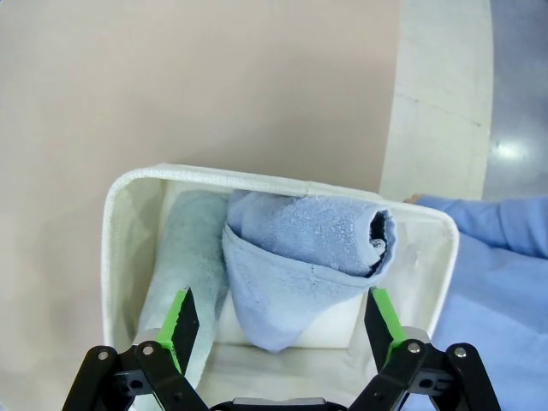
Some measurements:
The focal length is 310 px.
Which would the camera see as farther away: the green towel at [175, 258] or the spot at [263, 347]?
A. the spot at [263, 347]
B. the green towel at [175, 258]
A
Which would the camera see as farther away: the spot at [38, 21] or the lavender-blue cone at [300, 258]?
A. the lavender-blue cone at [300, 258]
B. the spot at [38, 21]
B
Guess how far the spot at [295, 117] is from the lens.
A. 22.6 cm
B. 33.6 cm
B
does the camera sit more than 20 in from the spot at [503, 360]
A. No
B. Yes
A
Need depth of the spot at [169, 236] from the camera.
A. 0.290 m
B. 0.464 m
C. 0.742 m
A
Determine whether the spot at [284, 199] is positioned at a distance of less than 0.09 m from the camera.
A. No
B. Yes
A
